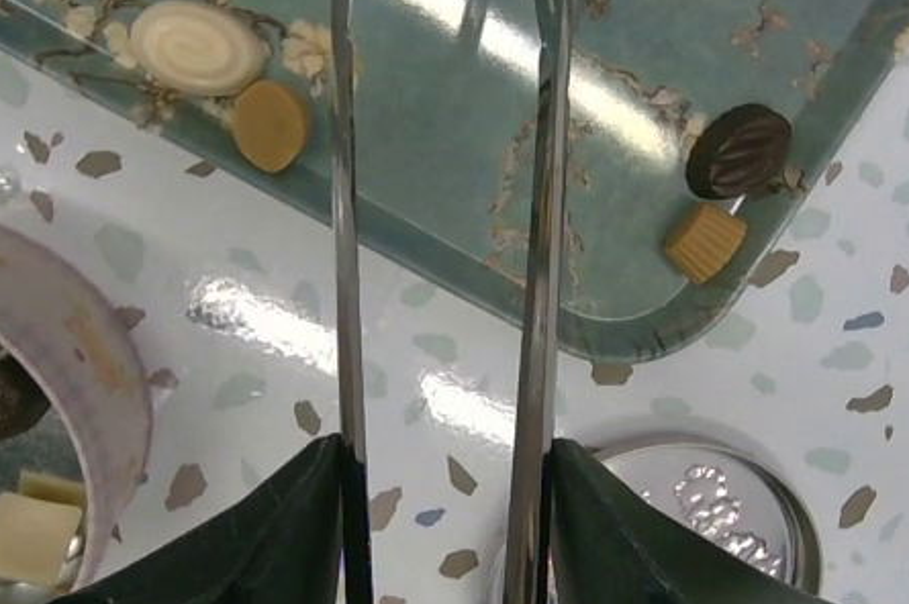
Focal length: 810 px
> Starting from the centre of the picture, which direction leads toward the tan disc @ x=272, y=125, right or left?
left
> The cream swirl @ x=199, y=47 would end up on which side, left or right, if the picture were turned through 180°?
right
